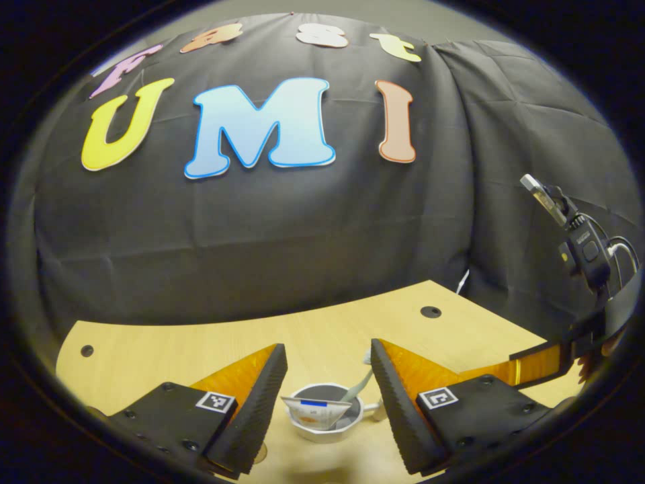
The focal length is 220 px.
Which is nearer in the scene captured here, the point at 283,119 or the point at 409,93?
the point at 283,119

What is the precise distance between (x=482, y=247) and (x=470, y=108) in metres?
0.723

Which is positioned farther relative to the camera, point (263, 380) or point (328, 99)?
point (328, 99)

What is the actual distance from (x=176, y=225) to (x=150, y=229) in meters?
0.084

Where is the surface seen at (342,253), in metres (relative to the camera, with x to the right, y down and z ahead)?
(0.056, 0.038, 0.602)

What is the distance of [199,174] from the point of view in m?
0.452

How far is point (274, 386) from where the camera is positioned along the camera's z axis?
9.4 centimetres

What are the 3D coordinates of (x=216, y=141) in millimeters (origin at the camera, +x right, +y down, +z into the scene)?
(-279, -298, 448)

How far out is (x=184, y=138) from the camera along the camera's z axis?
41.6 cm

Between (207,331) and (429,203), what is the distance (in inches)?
32.40

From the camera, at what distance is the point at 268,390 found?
0.274 feet

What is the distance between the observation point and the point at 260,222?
1.695 ft

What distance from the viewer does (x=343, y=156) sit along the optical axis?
543mm

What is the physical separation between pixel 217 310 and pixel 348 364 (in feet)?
1.268

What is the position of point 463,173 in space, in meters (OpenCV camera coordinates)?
(0.581, -0.326, 0.694)

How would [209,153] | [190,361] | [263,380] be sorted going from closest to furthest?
[263,380] < [190,361] < [209,153]

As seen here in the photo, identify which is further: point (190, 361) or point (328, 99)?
point (328, 99)

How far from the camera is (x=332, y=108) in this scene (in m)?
0.503

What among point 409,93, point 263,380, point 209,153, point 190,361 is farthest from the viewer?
point 409,93

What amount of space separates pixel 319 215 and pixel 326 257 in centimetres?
13.5

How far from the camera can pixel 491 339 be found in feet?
1.153

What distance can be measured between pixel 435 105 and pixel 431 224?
1.946 ft

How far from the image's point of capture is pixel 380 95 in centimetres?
53.0
